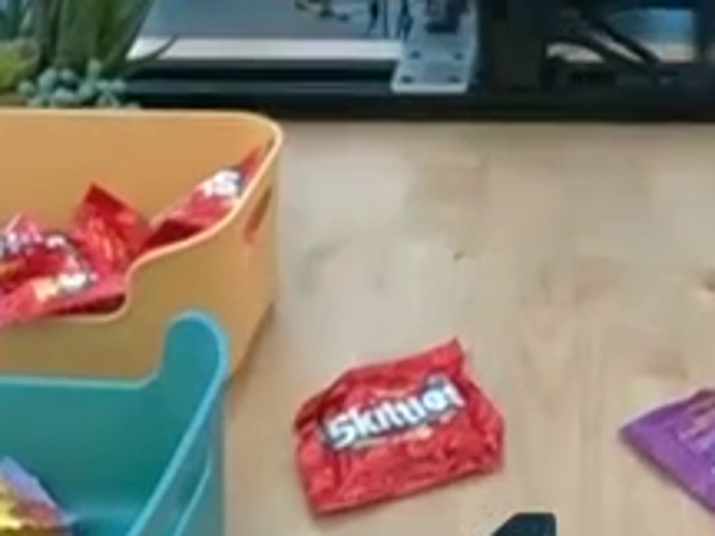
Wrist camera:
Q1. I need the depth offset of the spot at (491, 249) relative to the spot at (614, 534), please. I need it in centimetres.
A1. 20.0 centimetres

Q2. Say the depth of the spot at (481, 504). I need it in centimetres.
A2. 38.4 centimetres

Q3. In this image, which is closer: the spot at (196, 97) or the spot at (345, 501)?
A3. the spot at (345, 501)

